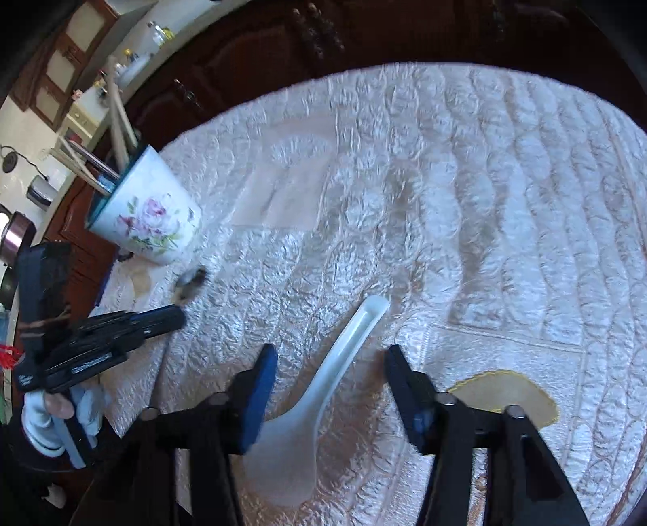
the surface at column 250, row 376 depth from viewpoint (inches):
4
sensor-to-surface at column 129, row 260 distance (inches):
13
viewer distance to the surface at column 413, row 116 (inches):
7
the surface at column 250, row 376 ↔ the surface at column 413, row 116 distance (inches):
9
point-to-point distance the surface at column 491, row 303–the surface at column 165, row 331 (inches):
10
